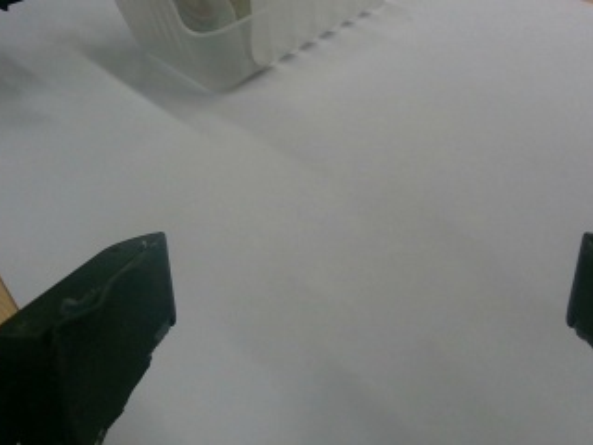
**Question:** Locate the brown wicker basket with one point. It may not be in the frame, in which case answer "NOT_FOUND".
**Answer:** NOT_FOUND

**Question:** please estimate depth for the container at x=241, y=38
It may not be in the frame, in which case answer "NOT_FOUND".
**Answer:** 11.4 in.

